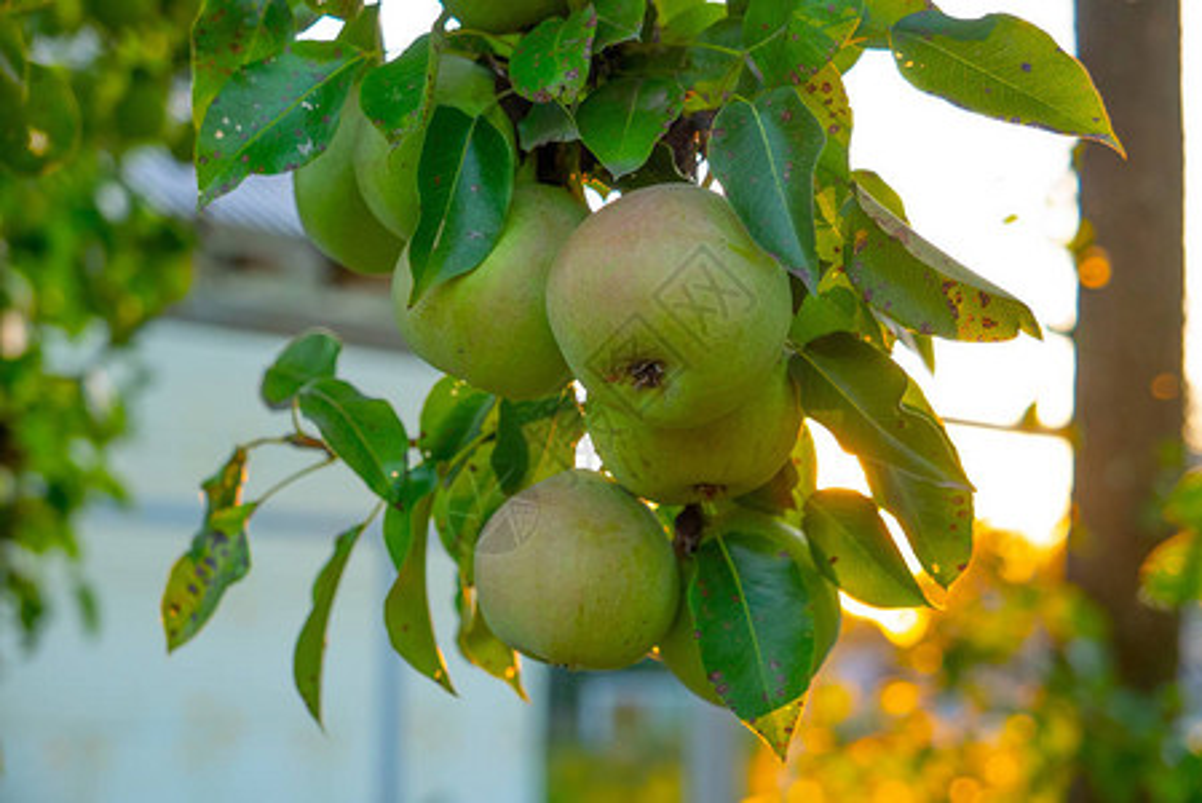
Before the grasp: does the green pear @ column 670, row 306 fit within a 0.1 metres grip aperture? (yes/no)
Yes.
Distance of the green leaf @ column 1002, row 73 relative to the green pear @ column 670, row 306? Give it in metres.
Roughly 0.13 metres.
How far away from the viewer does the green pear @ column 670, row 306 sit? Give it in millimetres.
Roughly 520 millimetres.
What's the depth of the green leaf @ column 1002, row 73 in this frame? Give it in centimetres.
Roughly 56 centimetres.
